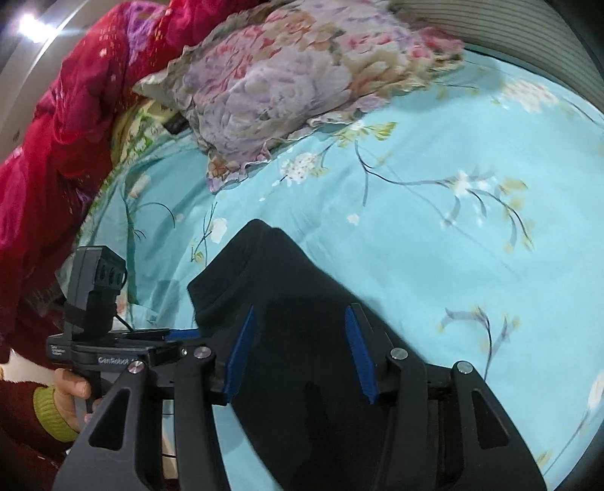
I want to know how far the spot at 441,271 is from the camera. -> 141 mm
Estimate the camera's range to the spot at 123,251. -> 290 mm
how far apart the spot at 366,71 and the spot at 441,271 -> 252 mm
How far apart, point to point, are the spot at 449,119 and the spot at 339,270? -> 191 mm
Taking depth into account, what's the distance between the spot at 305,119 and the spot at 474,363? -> 305 mm
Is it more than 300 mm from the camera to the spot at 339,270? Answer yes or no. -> no
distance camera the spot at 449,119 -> 171 mm
